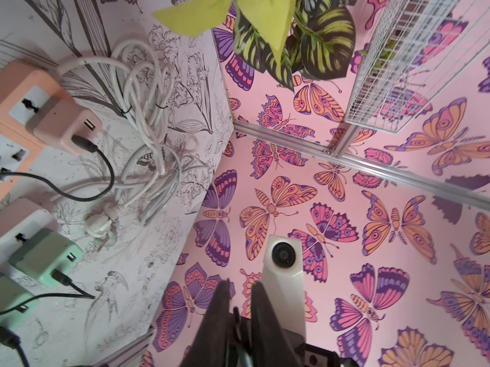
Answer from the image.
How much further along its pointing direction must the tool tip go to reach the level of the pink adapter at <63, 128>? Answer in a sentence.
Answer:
Only counting the approach direction, the pink adapter at <63, 128> is forward of the fingertip plane by 12.4 centimeters.
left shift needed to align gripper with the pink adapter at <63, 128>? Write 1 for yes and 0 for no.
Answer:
1
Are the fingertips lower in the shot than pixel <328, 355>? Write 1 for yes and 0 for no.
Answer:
0.
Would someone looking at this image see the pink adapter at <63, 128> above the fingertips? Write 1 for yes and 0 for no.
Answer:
1.
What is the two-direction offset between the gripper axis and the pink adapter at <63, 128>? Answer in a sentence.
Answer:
The in-plane displacement from the gripper axis to the pink adapter at <63, 128> amounts to 15.9 centimeters left and 3.5 centimeters up.
